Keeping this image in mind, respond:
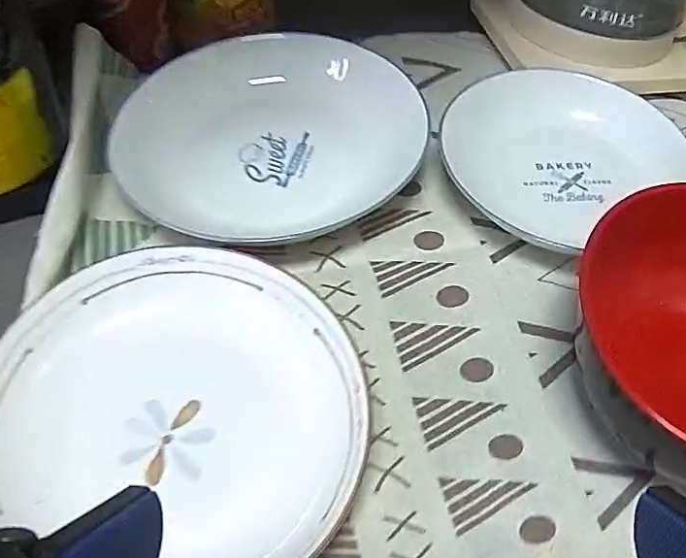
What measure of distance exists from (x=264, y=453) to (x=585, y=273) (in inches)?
6.93

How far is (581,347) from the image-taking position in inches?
13.08

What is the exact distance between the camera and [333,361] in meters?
0.360

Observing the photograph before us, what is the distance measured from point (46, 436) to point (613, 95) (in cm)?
43.2

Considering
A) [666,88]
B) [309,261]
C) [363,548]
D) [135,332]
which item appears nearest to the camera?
[363,548]

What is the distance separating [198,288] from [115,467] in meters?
0.107

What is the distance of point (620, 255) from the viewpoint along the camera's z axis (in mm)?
354

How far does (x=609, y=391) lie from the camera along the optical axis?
0.301 metres

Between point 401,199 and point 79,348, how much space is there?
8.62 inches

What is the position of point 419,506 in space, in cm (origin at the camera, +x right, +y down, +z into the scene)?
(3.6, 10.8, 33.3)

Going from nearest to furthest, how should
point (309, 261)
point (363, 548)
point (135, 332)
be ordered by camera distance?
point (363, 548) < point (135, 332) < point (309, 261)

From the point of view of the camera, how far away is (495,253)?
1.410 ft

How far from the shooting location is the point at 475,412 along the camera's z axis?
1.203ft

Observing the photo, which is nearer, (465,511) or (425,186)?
(465,511)

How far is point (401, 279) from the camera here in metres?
0.417

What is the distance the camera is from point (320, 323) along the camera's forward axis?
0.368 meters

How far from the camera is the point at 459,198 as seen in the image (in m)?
0.461

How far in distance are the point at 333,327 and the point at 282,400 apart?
0.147ft

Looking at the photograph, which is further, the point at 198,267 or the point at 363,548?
the point at 198,267

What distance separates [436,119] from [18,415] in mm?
338

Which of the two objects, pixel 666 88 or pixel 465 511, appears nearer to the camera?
pixel 465 511

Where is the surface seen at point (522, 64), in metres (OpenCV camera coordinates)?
(0.133, -0.164, 0.519)

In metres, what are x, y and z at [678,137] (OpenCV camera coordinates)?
(0.230, -0.101, 0.457)
